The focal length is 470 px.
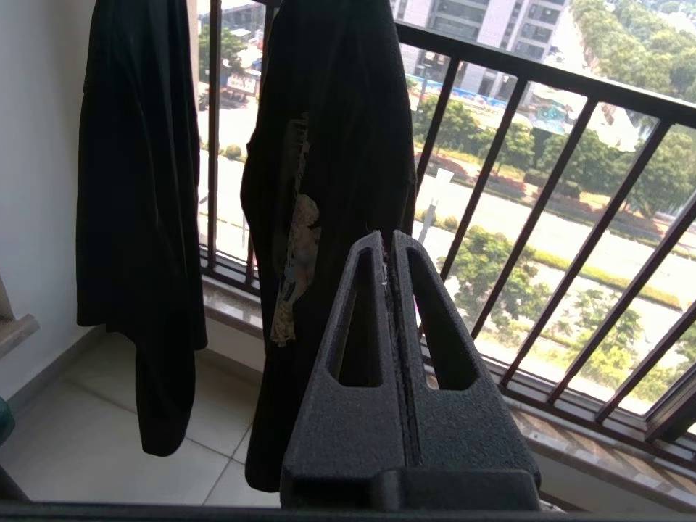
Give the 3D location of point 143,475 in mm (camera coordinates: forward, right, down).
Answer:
(1171, -518, 543)

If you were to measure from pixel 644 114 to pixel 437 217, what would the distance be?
430 millimetres

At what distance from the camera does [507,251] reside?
3.457 feet

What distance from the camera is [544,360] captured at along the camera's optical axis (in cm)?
117.7

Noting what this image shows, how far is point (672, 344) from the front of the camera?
1.031 m

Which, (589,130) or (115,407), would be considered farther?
(115,407)

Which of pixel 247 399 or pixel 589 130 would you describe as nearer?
pixel 589 130

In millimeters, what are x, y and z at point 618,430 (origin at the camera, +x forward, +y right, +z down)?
(1153, 666, 419)

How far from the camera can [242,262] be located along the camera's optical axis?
4.566ft

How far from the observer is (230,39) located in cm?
105.2

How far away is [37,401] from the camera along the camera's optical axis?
1.259 meters

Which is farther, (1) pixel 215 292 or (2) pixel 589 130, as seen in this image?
(1) pixel 215 292

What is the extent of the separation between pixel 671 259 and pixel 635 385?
364 mm

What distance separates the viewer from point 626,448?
1155 millimetres

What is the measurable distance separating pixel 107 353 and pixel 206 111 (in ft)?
2.603

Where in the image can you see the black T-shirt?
(329, 181)

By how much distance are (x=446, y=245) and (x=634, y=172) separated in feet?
1.308

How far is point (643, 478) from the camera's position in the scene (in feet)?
3.689
